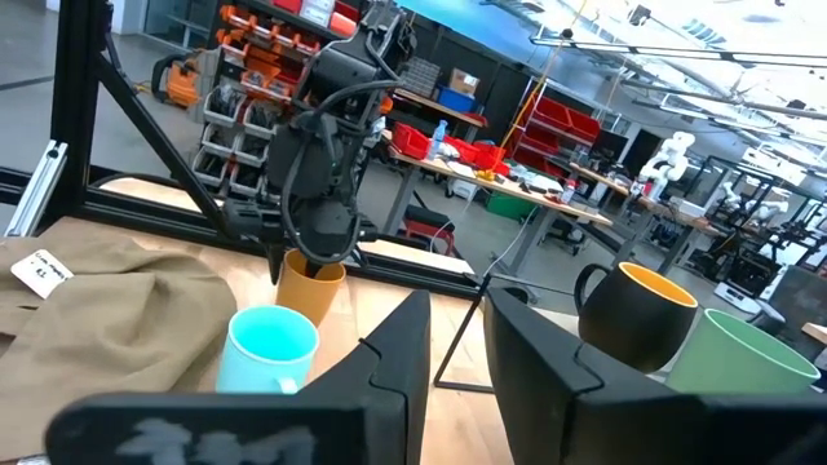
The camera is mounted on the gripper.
how far forward must the claw go to be level with the blue mug at <272, 344>
(in m)
0.271 metres
wrist cam: the black mug at <636, 311> above or below the jaws' center line, how far
(in m)
0.172 metres down
In the wrist cam view, is the green cup at <733, 361> up or down from where the gripper points, and by how much in m?
0.154 metres down
Give me the side offset to the green cup at <733, 361>, measured from the fingertips. (in m)
0.242 metres to the right
Which way and how far, horizontally and vertically, to line the fingers up with the blue mug at <272, 344> in m?
0.162 metres to the left and 0.206 metres down
